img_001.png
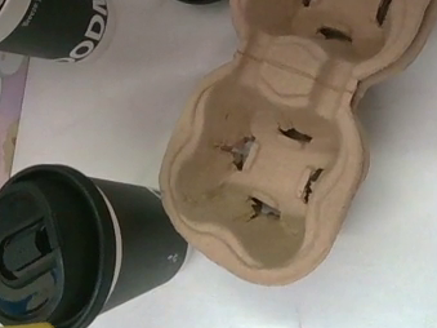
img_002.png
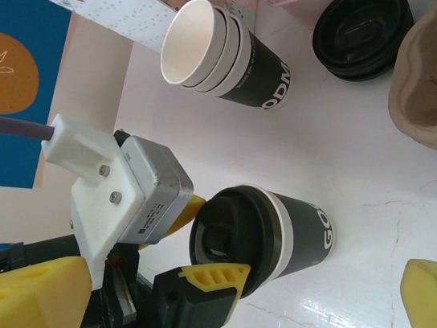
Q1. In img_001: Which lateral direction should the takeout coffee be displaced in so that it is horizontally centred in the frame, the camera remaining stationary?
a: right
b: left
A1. a

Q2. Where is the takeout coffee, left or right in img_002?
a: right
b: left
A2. a

